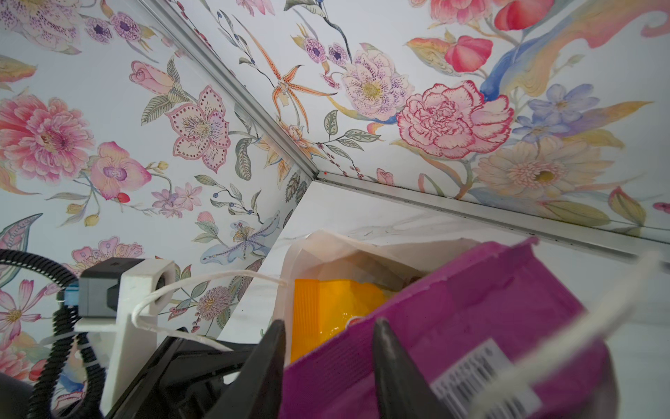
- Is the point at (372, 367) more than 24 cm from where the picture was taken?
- No
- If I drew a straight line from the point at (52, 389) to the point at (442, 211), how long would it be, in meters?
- Straight line: 0.511 m.
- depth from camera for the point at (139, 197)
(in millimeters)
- Approximately 497 mm.
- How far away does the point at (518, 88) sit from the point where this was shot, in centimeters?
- I'd say 24.8 cm.
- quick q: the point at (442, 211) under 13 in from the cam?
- No
